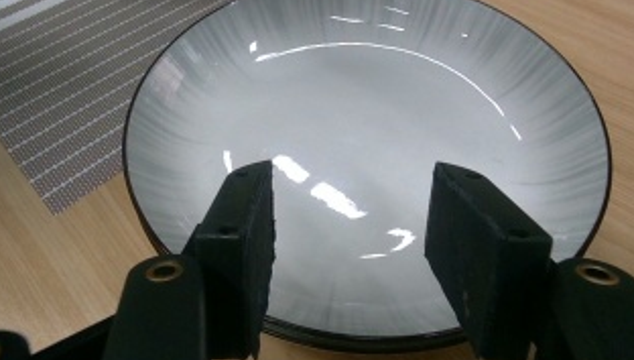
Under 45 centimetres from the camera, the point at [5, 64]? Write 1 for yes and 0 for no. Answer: 1
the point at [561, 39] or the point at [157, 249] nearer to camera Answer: the point at [157, 249]
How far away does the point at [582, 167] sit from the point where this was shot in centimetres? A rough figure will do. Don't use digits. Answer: sixteen centimetres
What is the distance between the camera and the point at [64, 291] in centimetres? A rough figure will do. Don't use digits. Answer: seventeen centimetres
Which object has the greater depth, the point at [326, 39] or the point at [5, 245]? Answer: the point at [326, 39]
